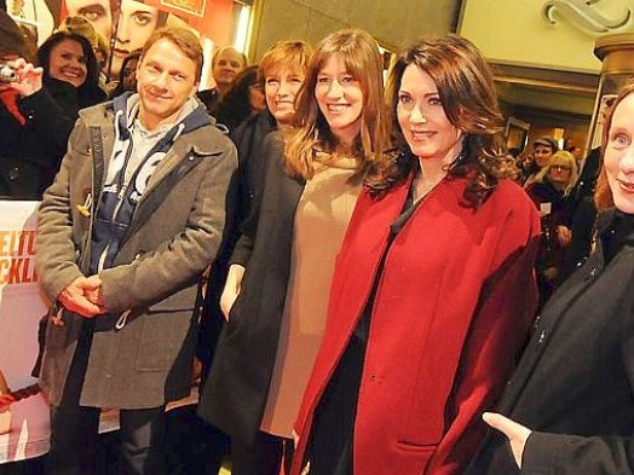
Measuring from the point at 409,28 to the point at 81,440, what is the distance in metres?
7.17

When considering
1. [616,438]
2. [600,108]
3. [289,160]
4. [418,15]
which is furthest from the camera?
[418,15]

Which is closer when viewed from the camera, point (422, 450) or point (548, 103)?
point (422, 450)

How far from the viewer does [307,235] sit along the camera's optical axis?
205cm

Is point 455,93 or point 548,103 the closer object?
point 455,93

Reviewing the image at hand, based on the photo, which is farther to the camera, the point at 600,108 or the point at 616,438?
the point at 600,108

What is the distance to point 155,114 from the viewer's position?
2.24 m

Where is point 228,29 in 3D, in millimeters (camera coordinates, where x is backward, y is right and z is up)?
(-6155, -769, 1799)

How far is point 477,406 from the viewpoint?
1530 mm

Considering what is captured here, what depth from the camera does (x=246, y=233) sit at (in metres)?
2.26

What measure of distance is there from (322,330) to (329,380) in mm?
321

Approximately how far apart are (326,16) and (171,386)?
566 cm

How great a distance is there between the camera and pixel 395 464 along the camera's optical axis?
62.8 inches

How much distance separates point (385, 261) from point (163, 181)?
0.84 m

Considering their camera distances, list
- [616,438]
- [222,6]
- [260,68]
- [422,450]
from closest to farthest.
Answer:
[616,438]
[422,450]
[260,68]
[222,6]

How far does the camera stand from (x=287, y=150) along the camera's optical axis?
2123 millimetres

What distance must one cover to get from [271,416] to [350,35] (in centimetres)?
112

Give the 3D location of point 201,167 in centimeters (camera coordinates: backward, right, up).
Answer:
(-224, -36, 22)

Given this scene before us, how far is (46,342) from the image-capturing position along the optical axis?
7.52ft

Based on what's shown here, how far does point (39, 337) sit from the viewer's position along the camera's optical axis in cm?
235

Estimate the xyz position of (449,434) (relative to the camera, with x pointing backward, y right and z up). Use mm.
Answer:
(-1539, 280, -417)

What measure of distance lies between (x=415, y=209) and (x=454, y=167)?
0.14m

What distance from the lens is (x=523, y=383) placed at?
1.30m
